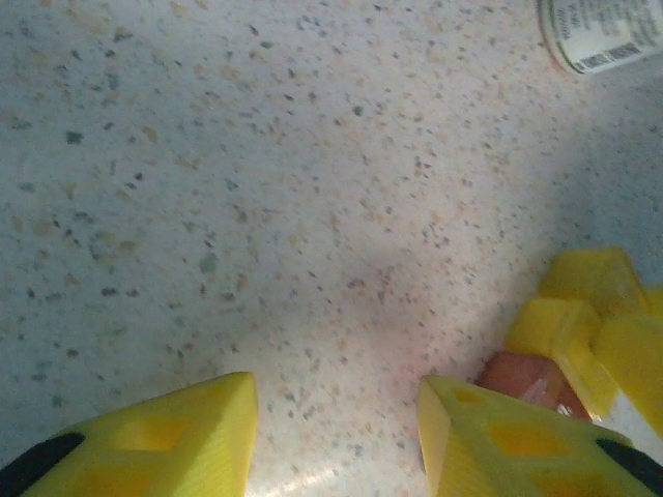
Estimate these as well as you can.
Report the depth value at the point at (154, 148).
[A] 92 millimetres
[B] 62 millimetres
A
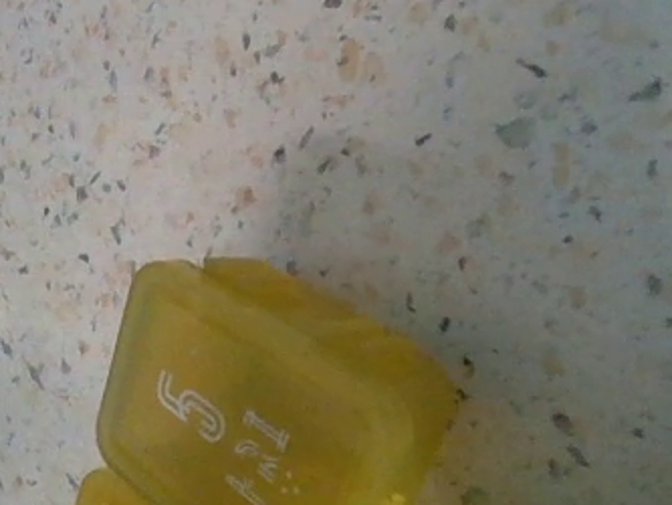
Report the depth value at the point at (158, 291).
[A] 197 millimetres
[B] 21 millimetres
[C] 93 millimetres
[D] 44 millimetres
C
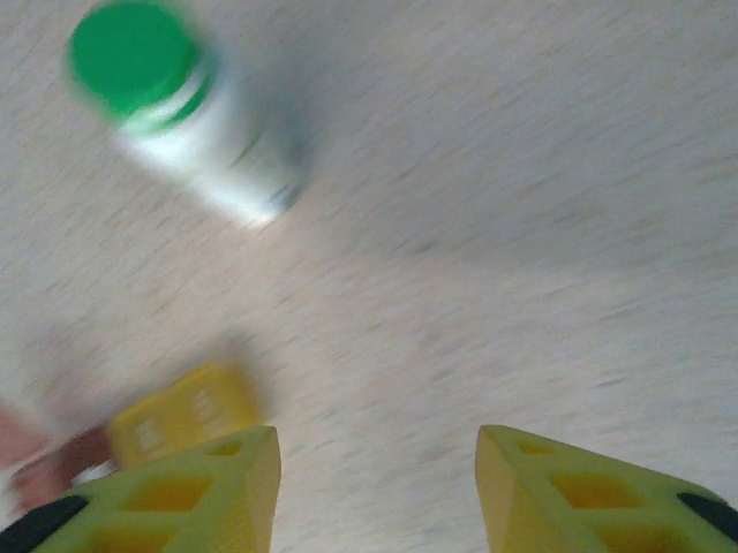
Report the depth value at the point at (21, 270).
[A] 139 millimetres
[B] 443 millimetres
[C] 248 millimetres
C
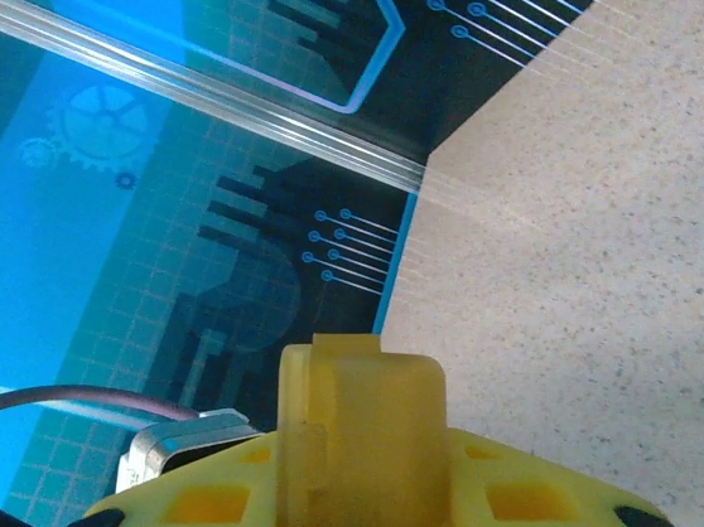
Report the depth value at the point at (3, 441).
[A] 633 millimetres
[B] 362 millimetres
A
